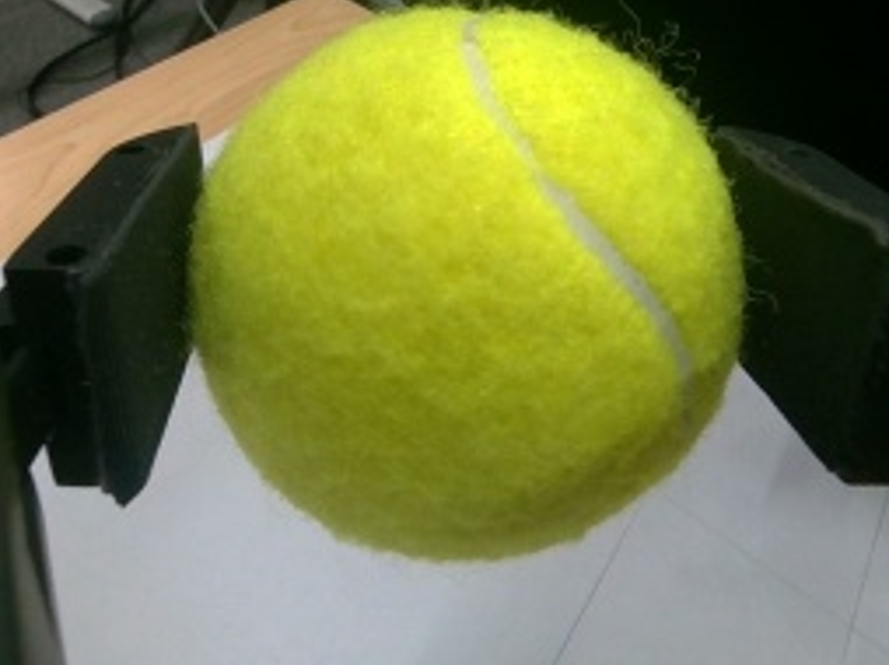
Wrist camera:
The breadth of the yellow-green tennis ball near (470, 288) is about 6.6 cm.
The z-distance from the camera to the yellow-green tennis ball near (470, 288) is 7.7 cm.
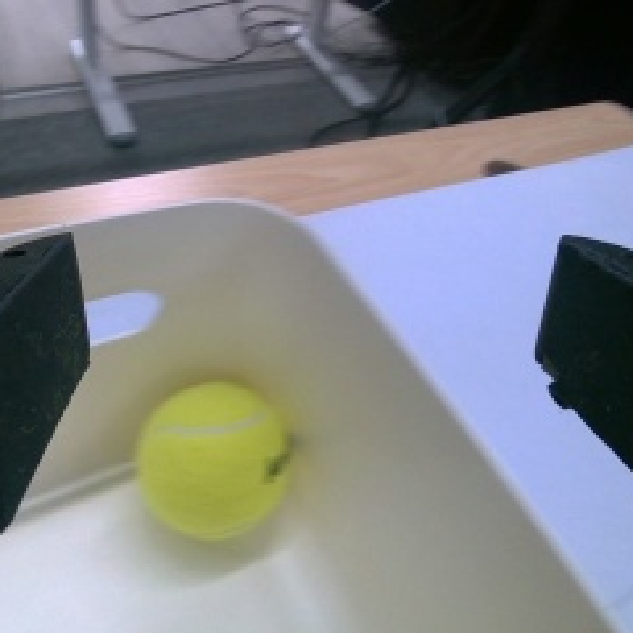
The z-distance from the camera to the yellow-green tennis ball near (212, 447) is 22.7 cm.
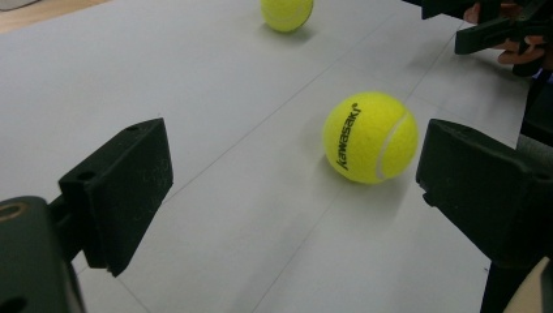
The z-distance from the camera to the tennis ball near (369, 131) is 18.2 cm.
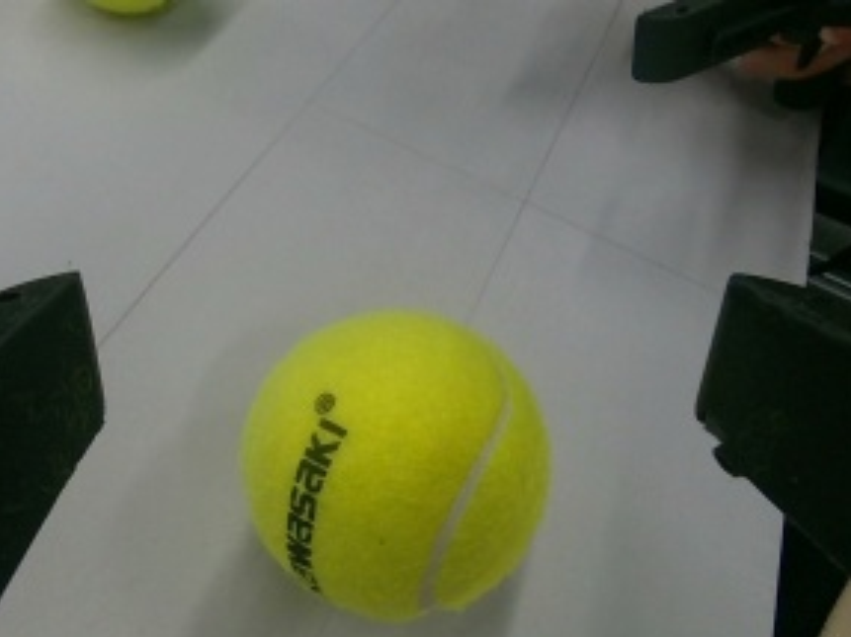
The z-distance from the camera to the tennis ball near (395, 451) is 11.5 cm.
